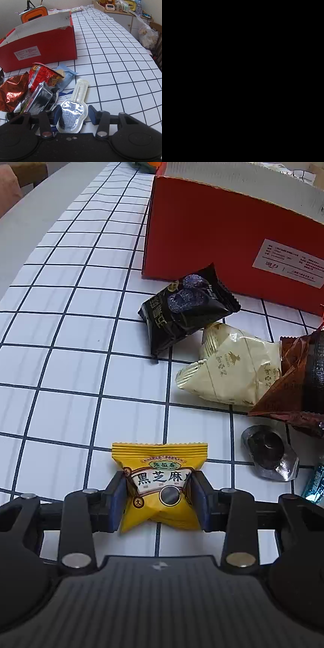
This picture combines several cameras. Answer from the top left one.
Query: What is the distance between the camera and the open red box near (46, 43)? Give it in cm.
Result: I'd estimate 21.4cm.
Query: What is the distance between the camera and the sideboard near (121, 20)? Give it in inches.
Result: I'd say 26.2in.
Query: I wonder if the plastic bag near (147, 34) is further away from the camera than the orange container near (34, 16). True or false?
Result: True.
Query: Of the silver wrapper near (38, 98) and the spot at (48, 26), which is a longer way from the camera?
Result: My answer is the spot at (48, 26).
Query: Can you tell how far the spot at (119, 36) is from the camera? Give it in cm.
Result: Close to 35.6cm.
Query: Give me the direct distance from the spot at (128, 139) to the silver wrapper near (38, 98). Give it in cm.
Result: approx 14.1cm
